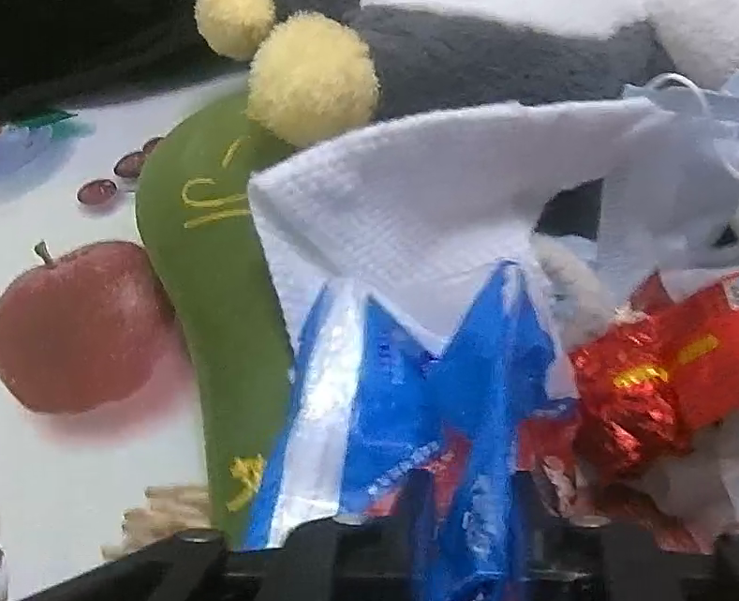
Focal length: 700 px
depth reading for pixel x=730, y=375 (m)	0.198
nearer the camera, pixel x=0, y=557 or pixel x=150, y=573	pixel x=150, y=573
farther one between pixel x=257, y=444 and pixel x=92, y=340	pixel x=92, y=340
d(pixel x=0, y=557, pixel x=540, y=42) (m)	0.274
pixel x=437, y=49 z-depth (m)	0.240
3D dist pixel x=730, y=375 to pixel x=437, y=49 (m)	0.150
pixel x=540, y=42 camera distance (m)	0.248
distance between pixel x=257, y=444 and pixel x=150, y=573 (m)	0.118
